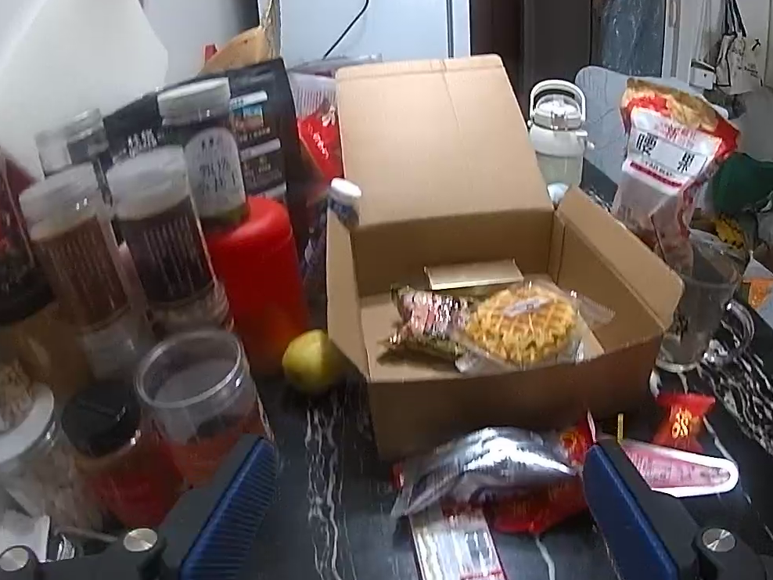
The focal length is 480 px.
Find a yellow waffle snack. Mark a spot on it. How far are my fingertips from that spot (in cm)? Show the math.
Where the fingertips would meet: pixel (423, 436), depth ≈ 13.1 cm
Yellow waffle snack: pixel (528, 324), depth ≈ 38.9 cm
Ahead = object depth - fingertip depth = 38.9 - 13.1 = 25.8 cm
Right of the fingertips ≈ 8.6 cm
Down from the fingertips ≈ -2.4 cm
Straight-line distance = √(ahead² + right² + down²) = √(25.8² + 8.6² + (-2.4)²) = 27.3 cm
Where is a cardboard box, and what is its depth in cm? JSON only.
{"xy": [436, 148], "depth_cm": 54.1}
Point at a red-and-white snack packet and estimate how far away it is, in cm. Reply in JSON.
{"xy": [681, 141], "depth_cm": 48.6}
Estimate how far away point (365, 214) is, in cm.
50.5
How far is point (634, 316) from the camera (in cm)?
39.0
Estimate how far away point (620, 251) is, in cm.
41.4
